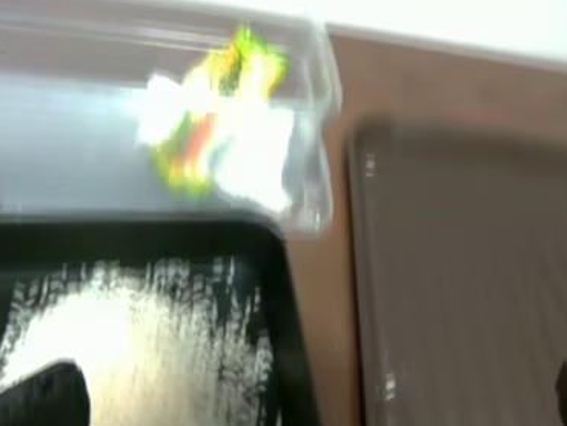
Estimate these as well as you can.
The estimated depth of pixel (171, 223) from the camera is 0.299m.
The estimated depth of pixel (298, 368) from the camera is 0.259m.
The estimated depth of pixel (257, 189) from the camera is 0.349m.
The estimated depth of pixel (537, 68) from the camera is 0.594m.
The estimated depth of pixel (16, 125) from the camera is 0.366m.
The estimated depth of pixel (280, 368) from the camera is 0.278m.
